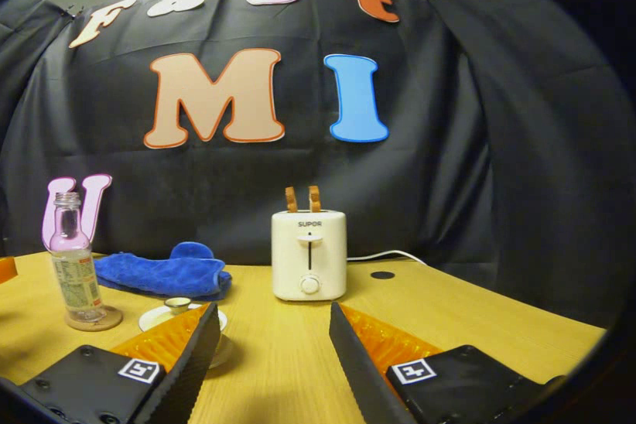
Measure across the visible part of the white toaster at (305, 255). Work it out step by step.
Actual span ≈ 13.0 cm
Edge pixels: (271, 255), (346, 255)
Span in the image = 346 - 271 = 75 px
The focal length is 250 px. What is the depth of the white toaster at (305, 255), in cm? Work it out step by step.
Distance from the camera = focal length × actual span / span in the image = 250 × 13.0 / 75 = 43.3 cm
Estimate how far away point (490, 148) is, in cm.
56.3
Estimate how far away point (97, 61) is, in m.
0.599
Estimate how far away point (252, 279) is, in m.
0.573
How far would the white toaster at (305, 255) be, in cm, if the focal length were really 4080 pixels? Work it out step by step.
Distance from the camera = focal length × actual span / span in the image = 4080 × 13.0 / 75 = 707.2 cm
